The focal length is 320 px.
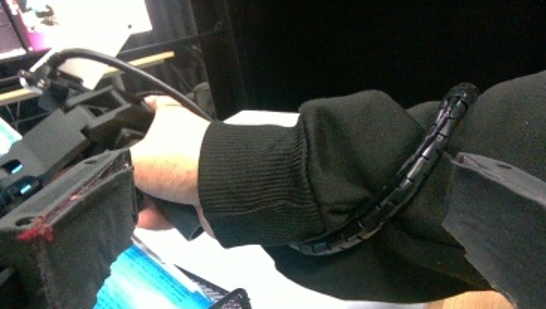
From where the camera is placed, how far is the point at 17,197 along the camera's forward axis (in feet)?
0.606

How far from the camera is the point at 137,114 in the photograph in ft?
0.668

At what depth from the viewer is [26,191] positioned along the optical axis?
0.185m

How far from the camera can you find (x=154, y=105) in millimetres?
217

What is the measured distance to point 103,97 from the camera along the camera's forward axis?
198mm

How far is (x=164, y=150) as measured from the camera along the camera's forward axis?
6.65 inches

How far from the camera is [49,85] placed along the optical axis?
211 millimetres

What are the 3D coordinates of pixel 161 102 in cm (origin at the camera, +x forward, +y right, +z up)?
(21.6, -7.5, 3.5)

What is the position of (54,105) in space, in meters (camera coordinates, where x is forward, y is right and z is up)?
(0.216, -0.151, 0.034)

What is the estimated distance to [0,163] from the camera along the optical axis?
0.589ft

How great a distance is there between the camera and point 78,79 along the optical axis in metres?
0.217
